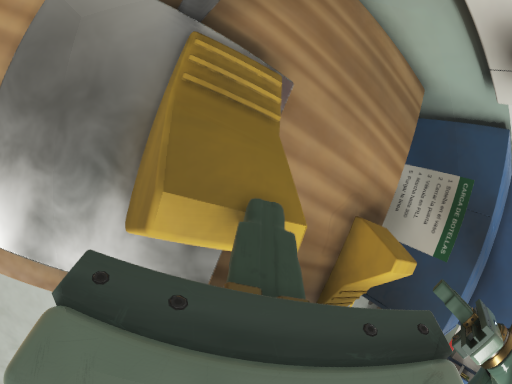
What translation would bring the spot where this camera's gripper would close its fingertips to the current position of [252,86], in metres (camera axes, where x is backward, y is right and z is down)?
(-0.076, -0.007, -0.112)

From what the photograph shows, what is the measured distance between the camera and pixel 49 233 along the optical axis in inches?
7.57

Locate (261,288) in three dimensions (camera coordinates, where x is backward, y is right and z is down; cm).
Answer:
(-8.4, 0.2, 3.3)

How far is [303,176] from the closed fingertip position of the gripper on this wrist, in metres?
0.243

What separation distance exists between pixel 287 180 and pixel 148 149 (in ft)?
0.374

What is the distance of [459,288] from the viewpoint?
42.6 centimetres

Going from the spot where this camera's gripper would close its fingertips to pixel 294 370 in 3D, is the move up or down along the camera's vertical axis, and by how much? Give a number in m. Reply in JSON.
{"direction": "down", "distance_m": 0.024}

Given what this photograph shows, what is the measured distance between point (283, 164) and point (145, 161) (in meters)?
0.112

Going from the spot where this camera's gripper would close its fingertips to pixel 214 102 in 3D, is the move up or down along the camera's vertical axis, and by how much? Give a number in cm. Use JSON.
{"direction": "up", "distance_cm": 8.8}

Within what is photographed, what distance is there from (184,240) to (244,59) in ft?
0.614

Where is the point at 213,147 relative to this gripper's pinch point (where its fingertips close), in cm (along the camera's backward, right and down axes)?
(-1.9, -3.3, -4.3)

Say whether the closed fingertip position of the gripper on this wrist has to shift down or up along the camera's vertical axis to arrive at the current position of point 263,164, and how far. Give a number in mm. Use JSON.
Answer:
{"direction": "up", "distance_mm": 34}

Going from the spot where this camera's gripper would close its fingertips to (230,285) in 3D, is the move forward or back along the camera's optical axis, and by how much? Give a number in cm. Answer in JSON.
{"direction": "back", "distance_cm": 7.6}

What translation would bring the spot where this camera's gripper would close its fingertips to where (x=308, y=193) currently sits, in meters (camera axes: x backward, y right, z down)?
(-0.244, 0.078, -0.011)

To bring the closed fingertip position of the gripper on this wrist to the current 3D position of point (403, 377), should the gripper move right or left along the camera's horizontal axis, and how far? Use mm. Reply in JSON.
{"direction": "right", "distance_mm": 31}

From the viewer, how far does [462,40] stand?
30.7 centimetres

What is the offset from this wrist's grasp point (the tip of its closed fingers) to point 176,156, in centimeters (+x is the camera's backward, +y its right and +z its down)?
(0.6, -5.1, -3.4)

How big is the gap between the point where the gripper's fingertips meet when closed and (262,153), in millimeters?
67

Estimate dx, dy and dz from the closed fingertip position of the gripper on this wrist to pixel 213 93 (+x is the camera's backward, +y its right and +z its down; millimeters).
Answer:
(-53, -40, -96)

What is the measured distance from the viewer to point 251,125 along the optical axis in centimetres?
21.9
